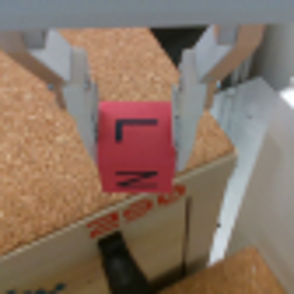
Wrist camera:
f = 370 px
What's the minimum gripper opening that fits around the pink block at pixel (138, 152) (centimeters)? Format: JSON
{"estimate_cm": 3.7}
